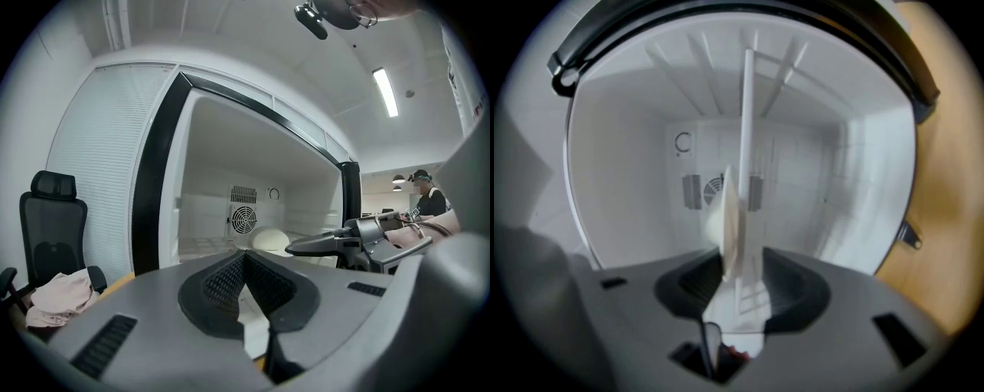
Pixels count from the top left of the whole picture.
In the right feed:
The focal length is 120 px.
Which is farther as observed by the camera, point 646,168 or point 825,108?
point 646,168

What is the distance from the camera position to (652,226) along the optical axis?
0.198 metres

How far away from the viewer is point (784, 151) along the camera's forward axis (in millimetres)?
242

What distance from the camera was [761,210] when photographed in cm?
27.8

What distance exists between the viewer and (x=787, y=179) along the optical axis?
25.9cm

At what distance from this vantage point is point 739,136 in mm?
232

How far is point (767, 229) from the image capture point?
292 millimetres

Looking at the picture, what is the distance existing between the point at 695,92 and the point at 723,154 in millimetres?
135

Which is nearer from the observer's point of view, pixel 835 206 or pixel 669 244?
pixel 835 206

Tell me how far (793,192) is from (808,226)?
0.120 metres

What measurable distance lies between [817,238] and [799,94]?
0.305 meters

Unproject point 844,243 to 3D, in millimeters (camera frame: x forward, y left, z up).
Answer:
(170, -202, -96)

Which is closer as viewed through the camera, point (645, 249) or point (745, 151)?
point (745, 151)

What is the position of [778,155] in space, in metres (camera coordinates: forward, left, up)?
(0.245, -0.084, 0.085)

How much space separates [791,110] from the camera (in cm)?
16.3

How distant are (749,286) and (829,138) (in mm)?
371

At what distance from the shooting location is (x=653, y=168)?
20.1cm

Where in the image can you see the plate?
(730, 218)
